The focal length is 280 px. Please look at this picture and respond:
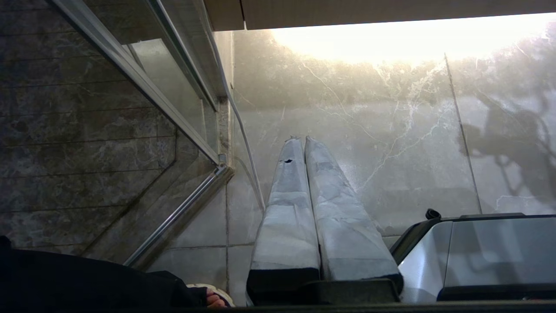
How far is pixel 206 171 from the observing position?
0.578 m

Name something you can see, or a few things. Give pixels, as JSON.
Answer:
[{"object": "person", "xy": [208, 299]}]

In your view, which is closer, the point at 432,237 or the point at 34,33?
the point at 432,237

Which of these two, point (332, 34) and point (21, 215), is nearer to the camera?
point (21, 215)

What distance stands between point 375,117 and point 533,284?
0.404m

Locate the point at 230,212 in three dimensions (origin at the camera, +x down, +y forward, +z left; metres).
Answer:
(0.111, 0.588, 0.090)

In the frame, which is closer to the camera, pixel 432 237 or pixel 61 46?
pixel 432 237

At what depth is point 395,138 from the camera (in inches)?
24.78

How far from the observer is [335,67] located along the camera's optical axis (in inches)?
26.75

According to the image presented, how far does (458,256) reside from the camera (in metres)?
0.349

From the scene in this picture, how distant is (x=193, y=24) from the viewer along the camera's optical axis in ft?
1.344

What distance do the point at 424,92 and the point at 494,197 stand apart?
274 millimetres

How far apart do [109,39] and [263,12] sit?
0.293 m

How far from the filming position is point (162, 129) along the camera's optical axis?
2.032 feet

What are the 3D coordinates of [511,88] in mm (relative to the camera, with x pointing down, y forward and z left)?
(-165, 650, -562)

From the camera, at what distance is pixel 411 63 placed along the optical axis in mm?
674

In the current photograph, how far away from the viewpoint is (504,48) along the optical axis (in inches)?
26.63

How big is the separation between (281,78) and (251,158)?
0.698ft
